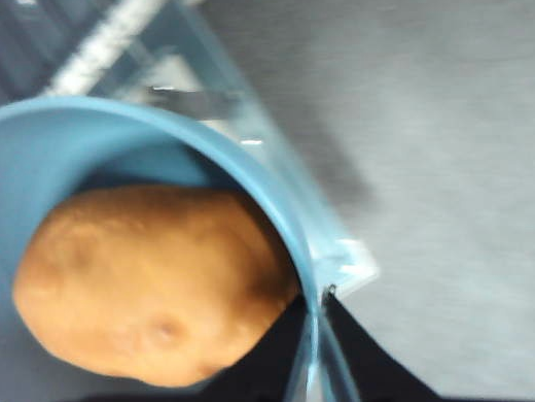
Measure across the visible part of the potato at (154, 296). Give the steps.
Actual span: about 5.8 cm
Endpoints: (147, 384), (165, 185)
Span in pixels = sqrt((165 - 147)^2 + (384 - 185)^2) = 200 px
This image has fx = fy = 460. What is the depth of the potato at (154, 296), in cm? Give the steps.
Depth = focal length * actual span / span in pixels = 460 * 5.8 / 200 = 13.3 cm
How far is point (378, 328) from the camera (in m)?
0.276
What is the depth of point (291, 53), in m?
0.256
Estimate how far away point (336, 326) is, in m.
0.108
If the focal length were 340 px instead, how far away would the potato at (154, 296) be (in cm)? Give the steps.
Depth = focal length * actual span / span in pixels = 340 * 5.8 / 200 = 9.9 cm
